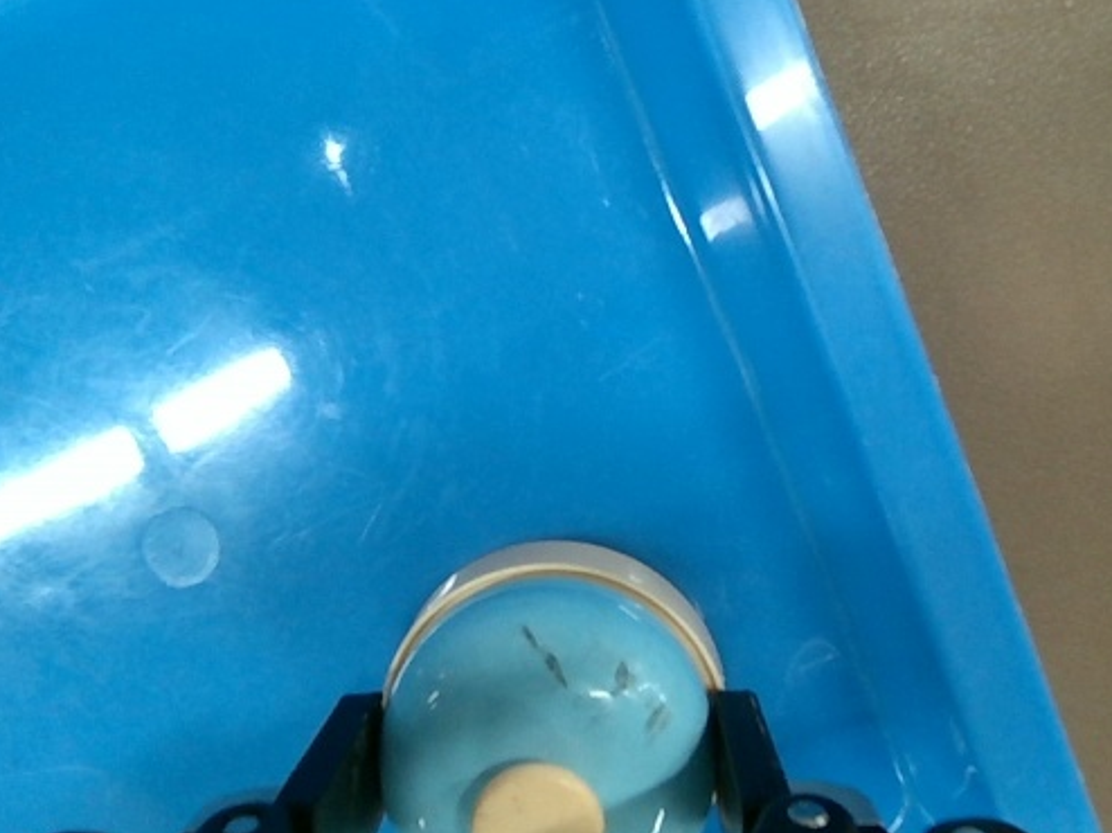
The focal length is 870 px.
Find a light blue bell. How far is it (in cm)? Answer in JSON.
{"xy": [552, 753], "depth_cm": 13.0}
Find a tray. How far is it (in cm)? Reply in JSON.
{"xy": [329, 205], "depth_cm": 15.7}
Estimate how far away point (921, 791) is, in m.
0.162
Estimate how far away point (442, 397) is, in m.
0.162
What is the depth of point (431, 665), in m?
0.139
